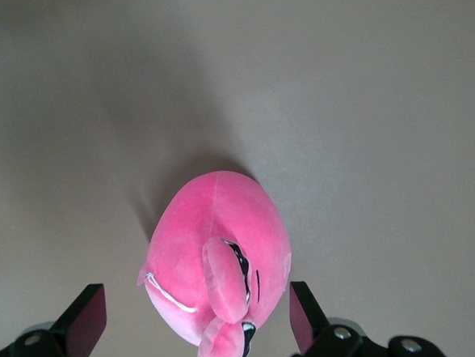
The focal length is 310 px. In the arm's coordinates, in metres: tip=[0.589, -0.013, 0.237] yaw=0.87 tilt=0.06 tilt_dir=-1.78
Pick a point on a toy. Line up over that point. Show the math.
Toy: at (216, 253)
Going straight down, the gripper lands at: (211, 222)
Error right in the picture ≈ 0.006 m
Error up in the picture ≈ -0.009 m
Picture right, in the arm's axes = (cos(yaw), sin(yaw)) = (cos(0.87), sin(0.87)) = (0.645, 0.764)
Picture up, in the arm's axes = (-sin(yaw), cos(yaw)) = (-0.764, 0.645)
Move = error right × picture right + error up × picture up = 0.006 × (0.645, 0.764) + (-0.009) × (-0.764, 0.645) = (0.011, -0.001) m
New position = tip + move = (0.589, -0.013) + (0.011, -0.001) = (0.600, -0.014) m
Length of the move = √(0.011² + (-0.001)²) = 0.011 m
Lined up before the move (within 0.02 m)? 0.011 < 0.02, so yes
